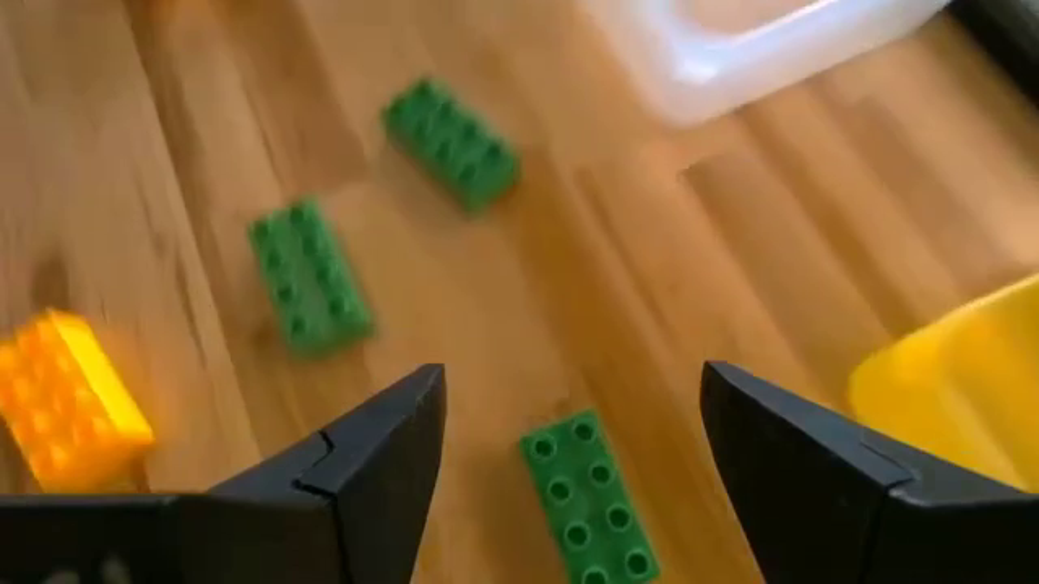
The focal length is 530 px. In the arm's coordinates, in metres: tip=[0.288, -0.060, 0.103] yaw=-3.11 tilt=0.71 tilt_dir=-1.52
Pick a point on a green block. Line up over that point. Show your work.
Green block: at (588, 493)
Going straight down, the gripper lands at: (561, 429)
Gap right in the picture ~ 0.009 m
Gap up in the picture ~ -0.023 m
Picture right, in the arm's axes = (cos(yaw), sin(yaw)) = (cos(-3.11), sin(-3.11)) = (-1.000, -0.032)
Picture up, in the arm's axes = (-sin(yaw), cos(yaw)) = (0.032, -1.000)
Move = gap right * picture right + gap up * picture up = 0.009 * (-1.000, -0.032) + (-0.023) * (0.032, -1.000) = (-0.010, 0.023) m
Goal = tip + move = (0.288, -0.060) + (-0.010, 0.023) = (0.278, -0.037) m
Distance to move = sqrt((-0.010)**2 + 0.023**2) = 0.025 m
Already lined up (within 0.02 m)? 0.025 >= 0.02, so no
